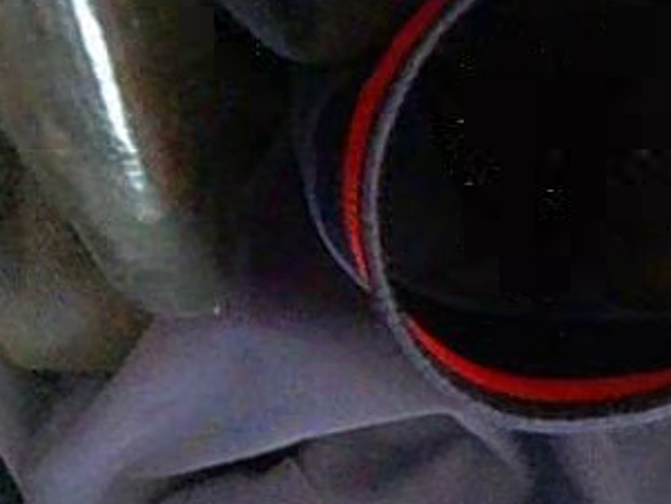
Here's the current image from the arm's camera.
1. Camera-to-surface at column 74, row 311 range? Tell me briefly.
Close to 10.5 centimetres.
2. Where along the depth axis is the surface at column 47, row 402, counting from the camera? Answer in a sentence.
I'd estimate 12.3 centimetres.
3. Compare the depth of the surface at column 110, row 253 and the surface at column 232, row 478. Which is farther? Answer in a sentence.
It's the surface at column 232, row 478.
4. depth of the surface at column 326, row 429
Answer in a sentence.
The depth is 11.7 centimetres.
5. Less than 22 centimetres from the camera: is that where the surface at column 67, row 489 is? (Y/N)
Y.
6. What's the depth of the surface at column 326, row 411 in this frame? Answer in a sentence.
It's 11.2 centimetres away.
